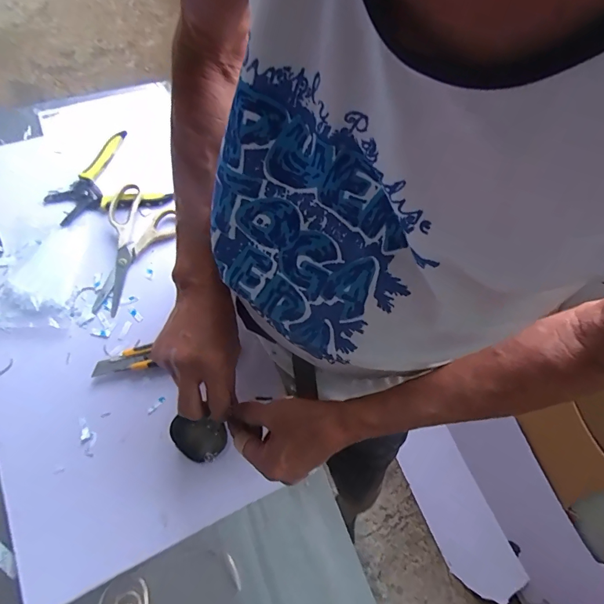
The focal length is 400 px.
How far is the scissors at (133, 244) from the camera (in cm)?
55.3
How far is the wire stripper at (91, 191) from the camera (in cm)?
59.2
